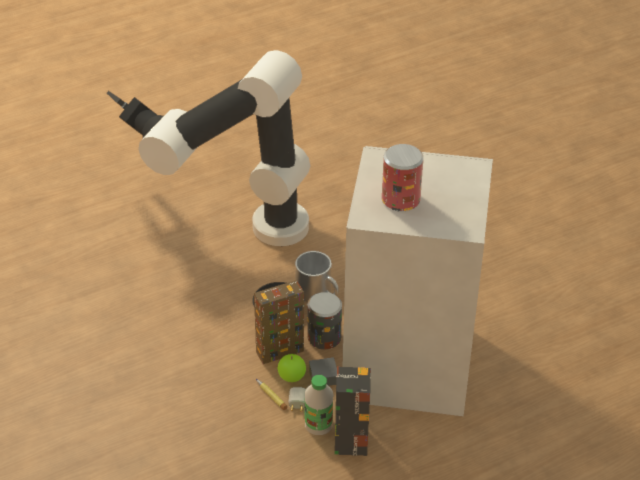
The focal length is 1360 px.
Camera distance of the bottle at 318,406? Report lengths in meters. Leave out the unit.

2.73

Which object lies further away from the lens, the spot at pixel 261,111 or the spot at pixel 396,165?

spot at pixel 261,111

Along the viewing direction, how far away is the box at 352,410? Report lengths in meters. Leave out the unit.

2.66

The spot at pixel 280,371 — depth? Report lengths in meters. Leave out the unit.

2.88

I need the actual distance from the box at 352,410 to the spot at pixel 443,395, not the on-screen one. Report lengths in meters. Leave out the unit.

0.24

